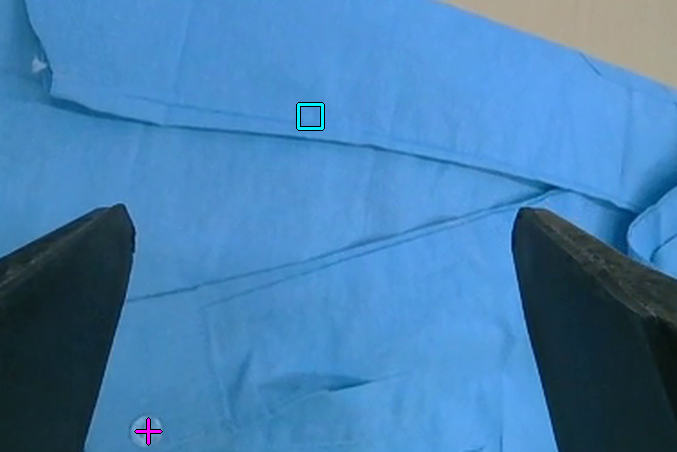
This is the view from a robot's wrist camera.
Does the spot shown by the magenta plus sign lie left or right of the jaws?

Left

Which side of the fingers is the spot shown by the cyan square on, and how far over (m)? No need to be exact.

0.01 m left

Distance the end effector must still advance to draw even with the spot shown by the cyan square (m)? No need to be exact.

0.12 m

